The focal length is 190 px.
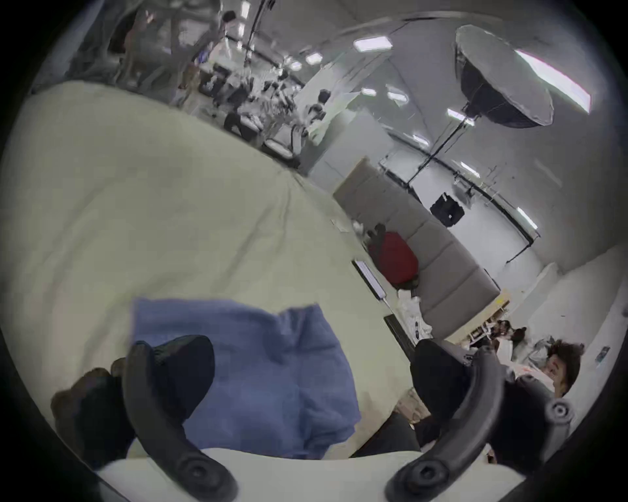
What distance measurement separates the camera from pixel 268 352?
196 mm

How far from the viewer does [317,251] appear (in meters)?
0.49

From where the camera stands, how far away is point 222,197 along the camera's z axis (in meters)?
0.36

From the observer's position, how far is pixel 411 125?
5671mm

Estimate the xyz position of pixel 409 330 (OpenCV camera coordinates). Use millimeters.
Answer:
(316, 262, 533)

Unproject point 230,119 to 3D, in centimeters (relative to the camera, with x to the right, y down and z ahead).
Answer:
(-150.6, -236.7, 255.7)

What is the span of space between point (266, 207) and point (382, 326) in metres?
0.44

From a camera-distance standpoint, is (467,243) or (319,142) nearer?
(319,142)

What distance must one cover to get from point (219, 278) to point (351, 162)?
133.66 inches

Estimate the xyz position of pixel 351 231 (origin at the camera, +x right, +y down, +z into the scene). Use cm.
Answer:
(17.8, -9.6, 89.3)

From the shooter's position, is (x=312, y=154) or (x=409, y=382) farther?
(x=312, y=154)

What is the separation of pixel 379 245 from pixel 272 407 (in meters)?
0.73

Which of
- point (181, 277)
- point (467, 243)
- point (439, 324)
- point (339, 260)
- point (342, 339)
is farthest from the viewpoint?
point (467, 243)

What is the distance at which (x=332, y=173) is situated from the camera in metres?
3.17

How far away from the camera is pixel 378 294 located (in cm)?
55.8

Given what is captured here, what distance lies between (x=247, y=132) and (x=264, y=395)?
12.318 ft

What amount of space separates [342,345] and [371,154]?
138.01 inches

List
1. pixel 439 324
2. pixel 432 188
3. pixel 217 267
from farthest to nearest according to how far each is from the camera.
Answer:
pixel 432 188, pixel 439 324, pixel 217 267

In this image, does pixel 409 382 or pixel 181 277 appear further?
pixel 409 382

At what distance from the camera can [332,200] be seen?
1.16 metres

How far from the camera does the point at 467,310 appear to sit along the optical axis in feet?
1.89

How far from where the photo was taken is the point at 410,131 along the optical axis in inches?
231.68

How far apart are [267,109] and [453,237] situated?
3.77 m
